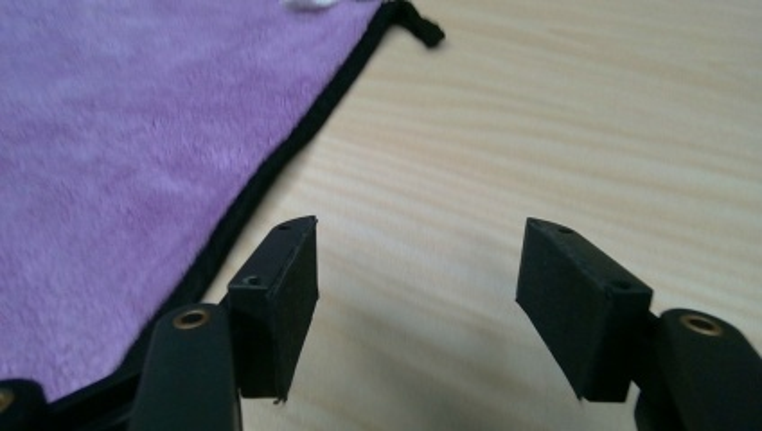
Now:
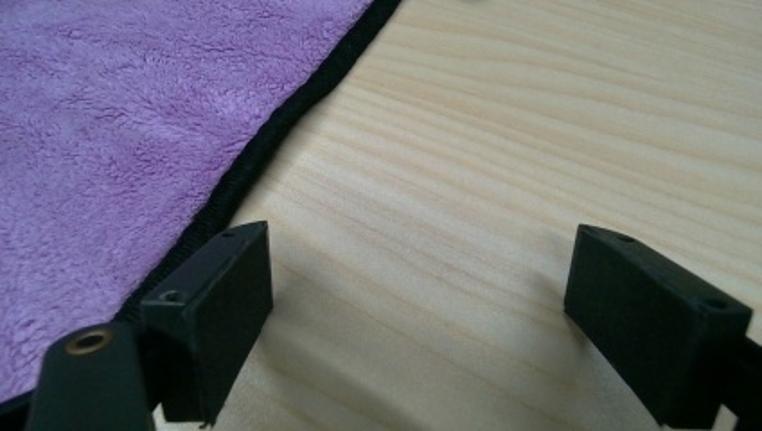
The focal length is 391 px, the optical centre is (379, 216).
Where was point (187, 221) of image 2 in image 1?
[191, 261]
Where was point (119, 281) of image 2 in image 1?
[137, 313]
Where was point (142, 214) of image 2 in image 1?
[155, 256]
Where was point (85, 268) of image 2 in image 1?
[110, 303]
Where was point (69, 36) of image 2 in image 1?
[92, 108]
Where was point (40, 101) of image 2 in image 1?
[70, 165]
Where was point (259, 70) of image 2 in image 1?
[248, 128]
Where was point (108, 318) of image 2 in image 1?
[130, 344]
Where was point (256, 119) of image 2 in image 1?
[246, 171]
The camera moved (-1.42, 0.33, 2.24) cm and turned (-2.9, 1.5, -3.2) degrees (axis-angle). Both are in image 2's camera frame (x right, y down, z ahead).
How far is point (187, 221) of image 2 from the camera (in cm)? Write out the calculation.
Same point in image 1: (191, 261)
Lens distortion: small
Without the rotation = (191, 261) rotated by (2.9, -1.5, 3.2) degrees = (177, 231)
Disparity in x = 177 - 187 = -10 px
Pixels from centre = 177 - 379 = -202 px
Depth = (focal length * move right - pixels from centre * move ahead) / disparity = (391 * (-1.42) - (-202) * 2.24) / (-10) = (-555.22 - (-452.48)) / (-10) = -102.74 / (-10) = 10.3 cm
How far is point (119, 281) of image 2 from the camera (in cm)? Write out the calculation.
Same point in image 1: (137, 313)
Lens distortion: small
Without the rotation = (137, 313) rotated by (2.9, -1.5, 3.2) degrees = (121, 280)
Disparity in x = 121 - 119 = 2 px, too small to triangulate
Depth: about 10.4 cm
